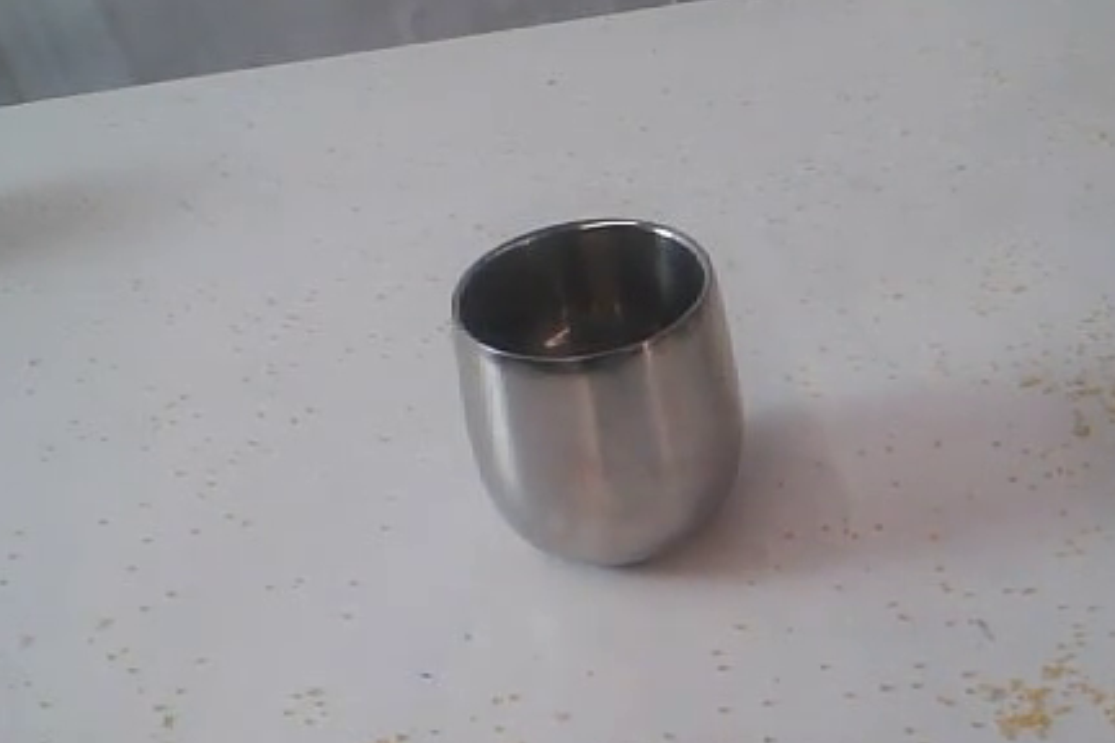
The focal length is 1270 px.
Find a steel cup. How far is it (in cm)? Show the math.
Position in the image: (600, 424)
Opposite edges: (566, 222), (634, 563)
Apparent size = √((634 − 566)² + (563 − 222)²) = 348 px
True size ≈ 9.4 cm
Depth = focal length × true size ÷ apparent size = 1270 × 9.4 ÷ 348 = 34.3 cm
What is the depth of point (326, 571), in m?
0.366
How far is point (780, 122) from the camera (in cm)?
55.4
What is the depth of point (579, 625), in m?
0.338
